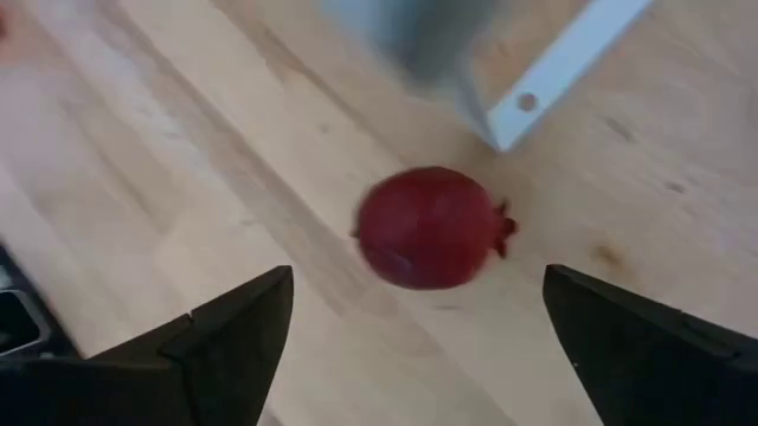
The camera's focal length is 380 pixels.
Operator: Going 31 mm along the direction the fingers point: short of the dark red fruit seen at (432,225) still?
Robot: No.
